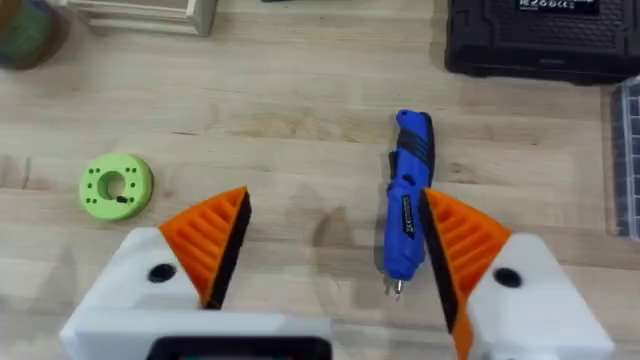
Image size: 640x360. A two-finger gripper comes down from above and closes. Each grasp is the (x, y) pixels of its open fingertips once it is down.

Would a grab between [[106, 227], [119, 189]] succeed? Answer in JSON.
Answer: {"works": true}

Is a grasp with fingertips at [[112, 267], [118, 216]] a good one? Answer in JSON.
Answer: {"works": false, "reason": "finger_hits_object"}

